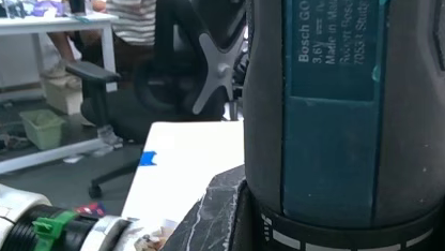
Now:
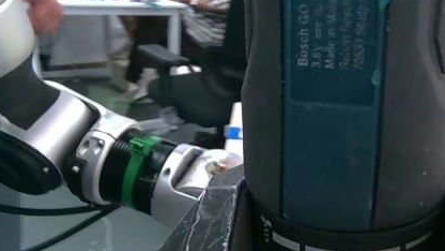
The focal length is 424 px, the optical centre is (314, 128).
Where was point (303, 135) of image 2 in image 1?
moved
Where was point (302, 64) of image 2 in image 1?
moved
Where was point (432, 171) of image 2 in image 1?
on the gripper
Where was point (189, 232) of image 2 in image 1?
on the gripper
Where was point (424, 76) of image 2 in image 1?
on the gripper
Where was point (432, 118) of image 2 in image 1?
on the gripper
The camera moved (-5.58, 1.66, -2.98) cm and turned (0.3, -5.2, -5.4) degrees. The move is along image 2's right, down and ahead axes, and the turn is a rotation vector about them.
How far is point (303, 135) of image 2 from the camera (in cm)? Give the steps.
In image 1: it moved, so can't triangulate
Depth by eye ≈ 6.7 cm
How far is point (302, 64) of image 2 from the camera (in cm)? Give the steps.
In image 1: it moved, so can't triangulate
Depth by eye ≈ 6.4 cm
